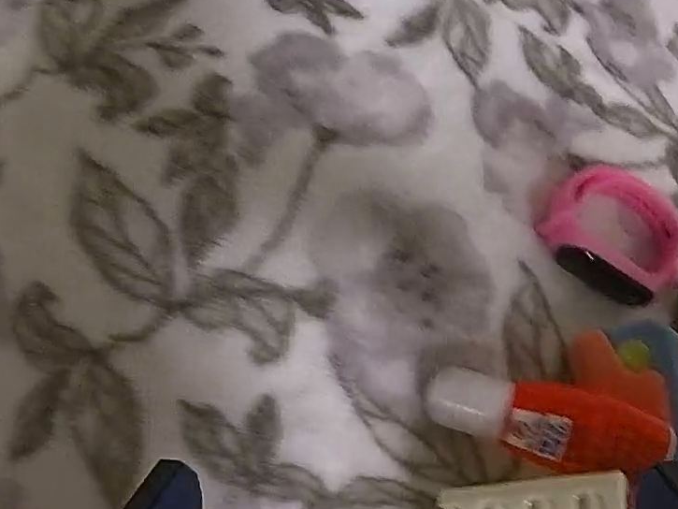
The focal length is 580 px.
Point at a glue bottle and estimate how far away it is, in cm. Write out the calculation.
Pixel: (565, 428)
Opposite edges: (538, 465), (560, 383)
Size in the image = √((560 − 538)² + (465 − 383)²) = 85 px
True size ≈ 2.5 cm
Distance from the camera = focal length × true size / size in the image = 580 × 2.5 / 85 = 17.1 cm
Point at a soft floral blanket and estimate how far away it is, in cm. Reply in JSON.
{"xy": [134, 78], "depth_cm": 16.8}
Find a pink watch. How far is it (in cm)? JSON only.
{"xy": [581, 254], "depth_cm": 19.4}
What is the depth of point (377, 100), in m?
0.197
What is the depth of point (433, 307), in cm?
18.6
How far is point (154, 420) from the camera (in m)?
0.149
